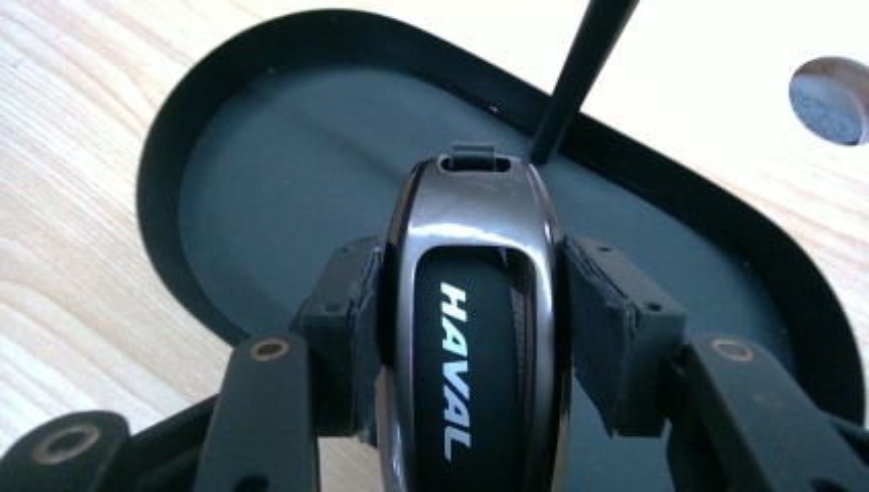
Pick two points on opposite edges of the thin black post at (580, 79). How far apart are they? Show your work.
Real size ≈ 1.1 cm
Opposite edges: (562, 69), (591, 85)
Apparent size = √((591 − 562)² + (85 − 69)²) = 33 px
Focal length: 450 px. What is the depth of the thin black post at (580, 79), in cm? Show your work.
Distance = focal length × real size ÷ apparent size = 450 × 1.1 ÷ 33 = 15.0 cm
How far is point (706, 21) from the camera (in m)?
0.23
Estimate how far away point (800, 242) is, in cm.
20.1
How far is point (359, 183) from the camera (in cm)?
21.2
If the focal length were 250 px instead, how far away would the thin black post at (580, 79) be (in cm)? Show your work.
Distance = focal length × real size ÷ apparent size = 250 × 1.1 ÷ 33 = 8.3 cm
